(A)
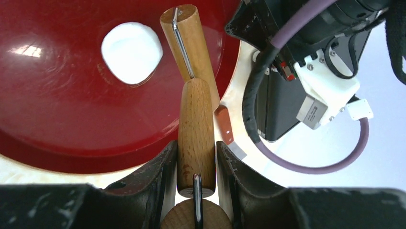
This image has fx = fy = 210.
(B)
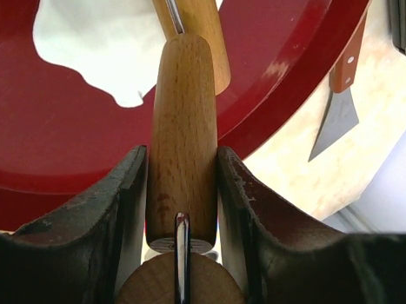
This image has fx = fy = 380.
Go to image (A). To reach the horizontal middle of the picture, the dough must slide right.
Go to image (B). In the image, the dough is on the left.
